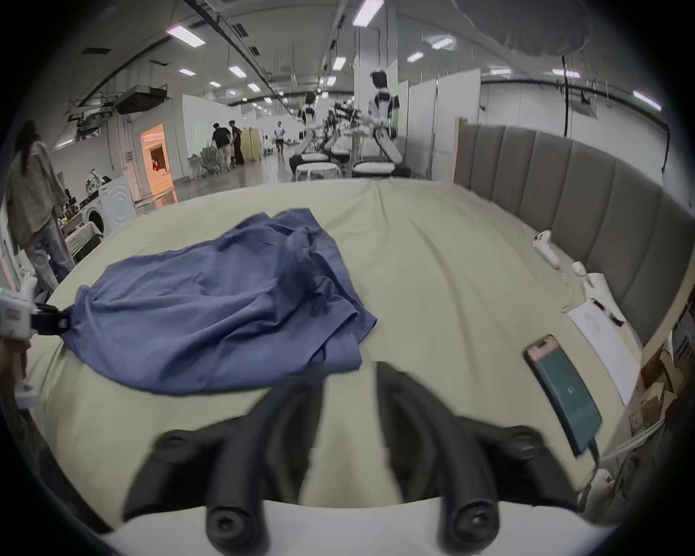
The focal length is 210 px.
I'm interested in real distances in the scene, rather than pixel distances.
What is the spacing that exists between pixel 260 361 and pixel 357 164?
2.615 meters

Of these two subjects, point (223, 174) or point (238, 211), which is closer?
point (238, 211)

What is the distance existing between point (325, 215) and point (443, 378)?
1.446 feet

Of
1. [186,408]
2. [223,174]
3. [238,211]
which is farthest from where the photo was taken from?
[223,174]

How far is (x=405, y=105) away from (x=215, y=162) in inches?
221.41

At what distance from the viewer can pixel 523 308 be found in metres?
0.233

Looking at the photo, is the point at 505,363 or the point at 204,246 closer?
the point at 505,363

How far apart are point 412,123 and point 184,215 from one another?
4.042 meters

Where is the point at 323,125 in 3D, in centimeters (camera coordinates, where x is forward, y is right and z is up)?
(293.4, -41.7, 266.8)

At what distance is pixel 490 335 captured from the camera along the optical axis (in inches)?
8.11

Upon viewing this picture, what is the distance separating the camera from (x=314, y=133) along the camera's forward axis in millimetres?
3070

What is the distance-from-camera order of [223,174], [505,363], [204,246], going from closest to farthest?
[505,363] < [204,246] < [223,174]

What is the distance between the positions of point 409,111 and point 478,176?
3.607m

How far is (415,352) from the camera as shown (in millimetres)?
201

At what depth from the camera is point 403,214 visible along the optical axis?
0.507 m

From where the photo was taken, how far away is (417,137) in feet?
9.844

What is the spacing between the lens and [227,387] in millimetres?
161

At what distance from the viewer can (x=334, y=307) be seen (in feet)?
0.738

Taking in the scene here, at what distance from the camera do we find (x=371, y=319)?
0.230 meters

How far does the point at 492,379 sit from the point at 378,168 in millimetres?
2443

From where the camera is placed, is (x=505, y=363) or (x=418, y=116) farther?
(x=418, y=116)

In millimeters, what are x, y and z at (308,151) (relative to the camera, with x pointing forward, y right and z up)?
(3480, -762, 2477)

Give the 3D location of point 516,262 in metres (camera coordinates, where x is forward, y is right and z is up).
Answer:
(0.333, 0.349, 0.033)
